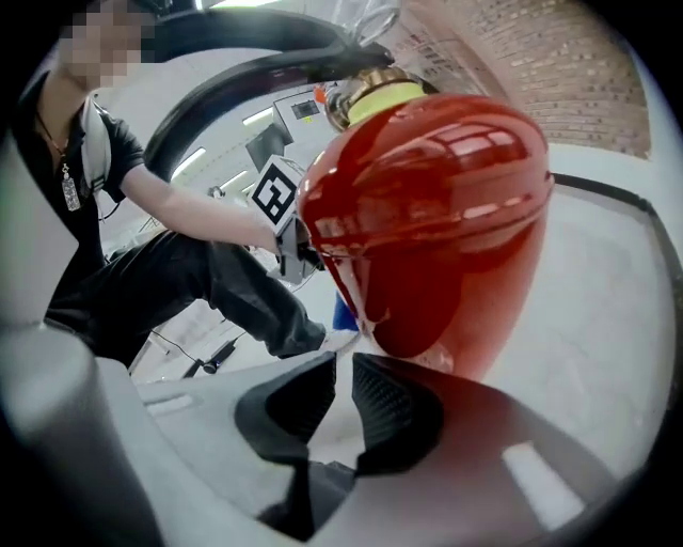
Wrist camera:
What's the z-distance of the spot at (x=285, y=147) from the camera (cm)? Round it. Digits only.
82
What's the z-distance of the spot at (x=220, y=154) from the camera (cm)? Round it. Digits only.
326
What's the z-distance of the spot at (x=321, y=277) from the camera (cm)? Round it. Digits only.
88
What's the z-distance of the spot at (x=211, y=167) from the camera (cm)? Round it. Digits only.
346
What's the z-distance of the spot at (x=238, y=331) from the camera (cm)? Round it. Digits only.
76
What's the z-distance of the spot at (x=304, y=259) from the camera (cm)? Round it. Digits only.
21
